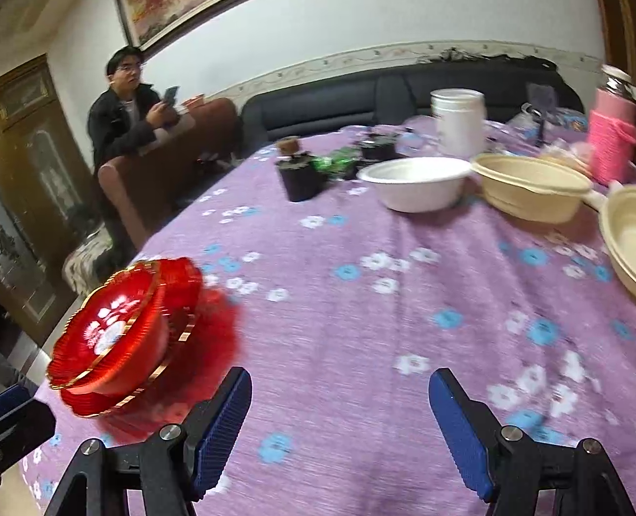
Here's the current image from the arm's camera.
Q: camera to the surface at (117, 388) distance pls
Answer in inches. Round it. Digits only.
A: 7
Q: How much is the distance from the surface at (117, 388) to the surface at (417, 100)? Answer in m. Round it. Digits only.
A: 1.49
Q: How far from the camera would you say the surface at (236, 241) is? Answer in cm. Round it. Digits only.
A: 40
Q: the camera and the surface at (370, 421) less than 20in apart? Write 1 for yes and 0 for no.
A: 1
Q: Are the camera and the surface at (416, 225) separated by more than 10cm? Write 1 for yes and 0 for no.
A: 1
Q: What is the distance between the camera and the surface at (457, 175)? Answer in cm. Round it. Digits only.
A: 27
